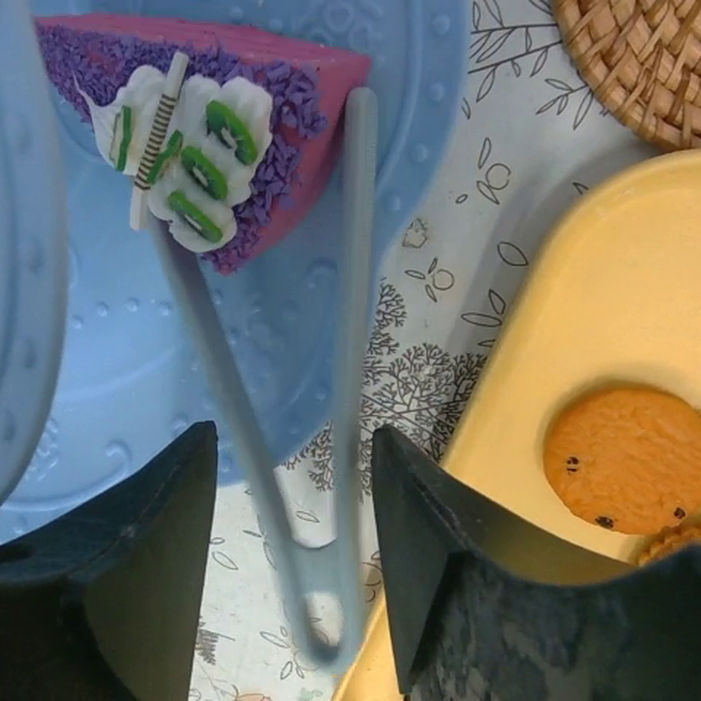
the tray seen at (133, 393) lateral offset from jaws ... Left: 4.9 cm
tool tip to the tray seen at (133, 393) along axis ... 3.2 cm
